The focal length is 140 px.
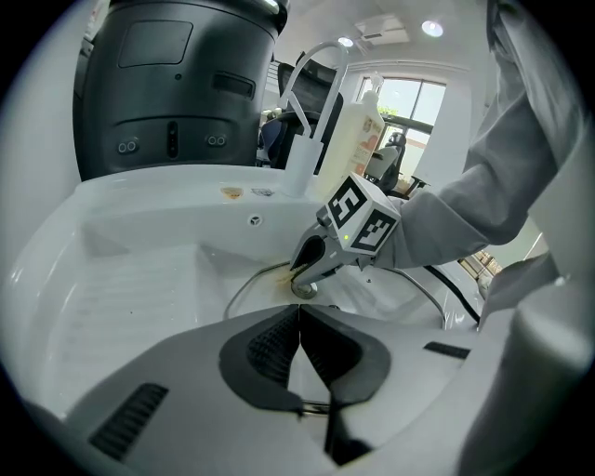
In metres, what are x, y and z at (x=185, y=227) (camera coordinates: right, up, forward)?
(-0.166, 0.013, 0.171)

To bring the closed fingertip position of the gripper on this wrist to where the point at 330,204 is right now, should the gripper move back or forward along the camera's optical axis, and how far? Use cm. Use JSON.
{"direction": "forward", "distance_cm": 8.2}

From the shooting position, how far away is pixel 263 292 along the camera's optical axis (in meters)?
0.257

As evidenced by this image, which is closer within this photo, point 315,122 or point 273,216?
point 273,216

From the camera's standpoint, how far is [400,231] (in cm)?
17.3

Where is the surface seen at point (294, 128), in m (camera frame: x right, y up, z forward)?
(-0.022, 0.415, 0.463)

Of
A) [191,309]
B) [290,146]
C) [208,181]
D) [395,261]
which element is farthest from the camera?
[290,146]

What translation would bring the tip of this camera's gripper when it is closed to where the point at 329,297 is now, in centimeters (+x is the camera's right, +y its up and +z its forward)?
(6.0, -8.7, 19.2)

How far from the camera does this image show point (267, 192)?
0.255m

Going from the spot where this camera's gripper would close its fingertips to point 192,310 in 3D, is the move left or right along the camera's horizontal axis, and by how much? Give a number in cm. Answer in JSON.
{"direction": "left", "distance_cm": 11.1}

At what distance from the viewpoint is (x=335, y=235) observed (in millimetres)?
193

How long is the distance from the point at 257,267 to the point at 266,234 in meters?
0.075

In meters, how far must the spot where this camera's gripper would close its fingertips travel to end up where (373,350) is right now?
0.069

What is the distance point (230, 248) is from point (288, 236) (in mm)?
120

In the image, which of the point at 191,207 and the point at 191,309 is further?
the point at 191,207

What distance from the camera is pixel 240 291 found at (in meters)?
0.226

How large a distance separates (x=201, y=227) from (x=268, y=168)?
0.188 meters

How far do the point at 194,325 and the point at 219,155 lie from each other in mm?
420

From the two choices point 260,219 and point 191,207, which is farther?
point 260,219

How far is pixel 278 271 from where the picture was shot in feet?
1.008

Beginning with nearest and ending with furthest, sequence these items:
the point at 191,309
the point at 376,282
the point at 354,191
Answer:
the point at 191,309 < the point at 354,191 < the point at 376,282

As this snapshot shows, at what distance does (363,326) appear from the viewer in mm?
64

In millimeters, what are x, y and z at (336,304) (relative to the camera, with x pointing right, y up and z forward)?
(81, -153, 289)

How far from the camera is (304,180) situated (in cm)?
26.1

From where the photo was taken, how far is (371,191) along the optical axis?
0.499ft

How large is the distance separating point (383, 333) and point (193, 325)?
14.4 cm

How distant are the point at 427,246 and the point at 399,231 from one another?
0.045 metres
